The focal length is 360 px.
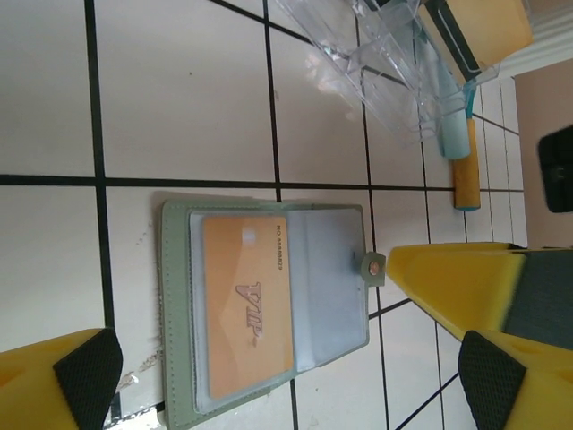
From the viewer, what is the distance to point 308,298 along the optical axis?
0.699ft

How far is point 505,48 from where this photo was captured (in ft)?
0.923

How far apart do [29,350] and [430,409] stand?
35.2cm

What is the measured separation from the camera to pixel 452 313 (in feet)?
0.418

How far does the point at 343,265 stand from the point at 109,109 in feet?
0.538

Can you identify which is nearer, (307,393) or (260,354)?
(260,354)

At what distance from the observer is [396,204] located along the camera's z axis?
30.9 cm

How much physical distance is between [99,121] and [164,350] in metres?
0.101

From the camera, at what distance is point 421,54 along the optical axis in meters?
0.349

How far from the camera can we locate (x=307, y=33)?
0.239 meters

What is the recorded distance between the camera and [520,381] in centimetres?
7.0

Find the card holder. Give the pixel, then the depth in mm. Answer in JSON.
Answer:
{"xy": [331, 269], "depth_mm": 230}

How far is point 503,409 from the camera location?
76 millimetres

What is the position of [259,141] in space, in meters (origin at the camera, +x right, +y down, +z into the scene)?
(-0.015, -0.044, 0.205)

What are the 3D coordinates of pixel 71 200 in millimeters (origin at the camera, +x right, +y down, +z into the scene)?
(-83, -7, 137)

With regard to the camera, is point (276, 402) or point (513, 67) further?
point (513, 67)

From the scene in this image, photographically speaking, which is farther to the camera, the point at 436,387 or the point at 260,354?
the point at 436,387

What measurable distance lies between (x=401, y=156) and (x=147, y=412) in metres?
0.274
